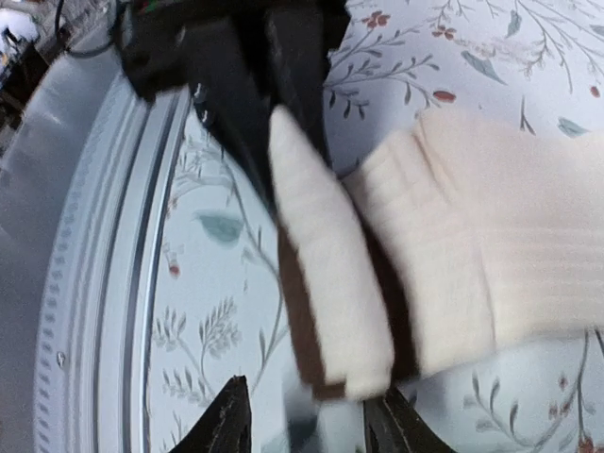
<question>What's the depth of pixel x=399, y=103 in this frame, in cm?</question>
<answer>About 14.2 centimetres</answer>
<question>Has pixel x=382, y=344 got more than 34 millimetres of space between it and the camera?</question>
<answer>Yes</answer>
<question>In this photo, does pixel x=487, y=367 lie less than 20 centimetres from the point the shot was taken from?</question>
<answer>Yes</answer>
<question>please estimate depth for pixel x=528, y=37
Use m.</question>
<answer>About 0.128 metres</answer>
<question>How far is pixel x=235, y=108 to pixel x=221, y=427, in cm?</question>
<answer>About 9.2 centimetres</answer>
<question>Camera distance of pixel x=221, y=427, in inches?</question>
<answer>About 2.6 inches</answer>
